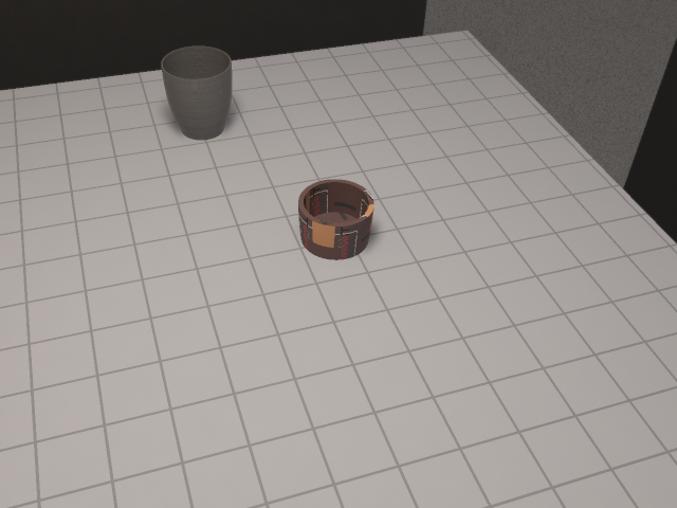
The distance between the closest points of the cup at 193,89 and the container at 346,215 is 6.3 inches.
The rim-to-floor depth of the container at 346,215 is 1.4 inches.
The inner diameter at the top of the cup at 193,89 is 2.7 inches.
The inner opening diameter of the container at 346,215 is 2.3 inches.
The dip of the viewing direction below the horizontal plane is 42 degrees.
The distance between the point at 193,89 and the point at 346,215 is 8.1 inches.
